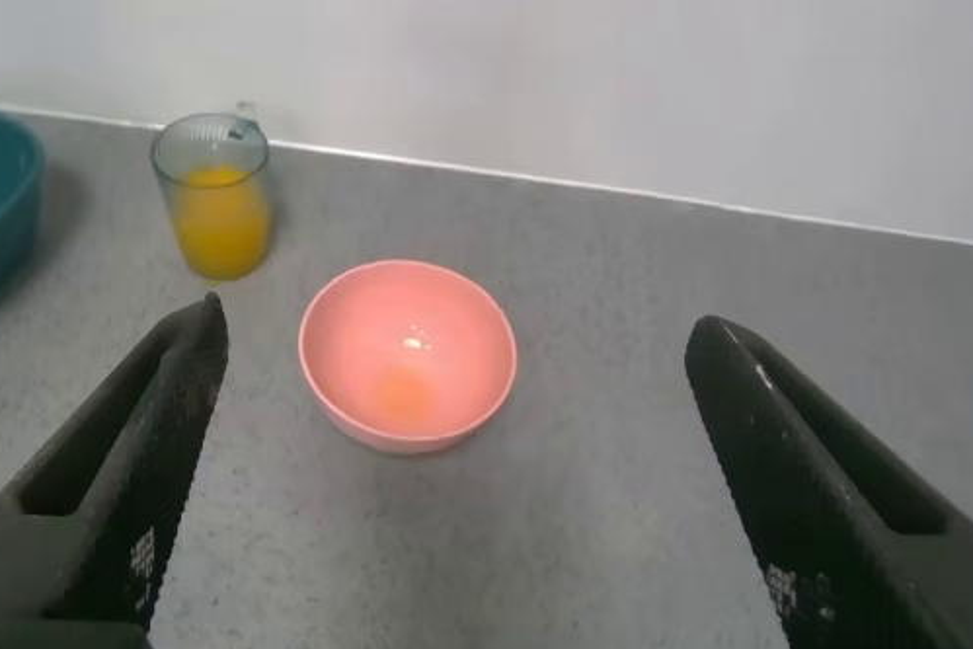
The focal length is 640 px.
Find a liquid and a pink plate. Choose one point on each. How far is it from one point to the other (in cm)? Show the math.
Liquid: at (219, 213), depth ~ 47.2 cm
Pink plate: at (404, 330), depth ~ 49.6 cm
Offset across the image ~ 16.3 cm
Depth offset = 49.6 - 47.2 = 2.4 cm
Distance = sqrt(offset across the image**2 + depth offset**2) = sqrt(16.3**2 + 2.4**2) = 16.5 cm
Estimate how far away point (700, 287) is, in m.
0.596
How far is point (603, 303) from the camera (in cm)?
57.1
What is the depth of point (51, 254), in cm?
53.5
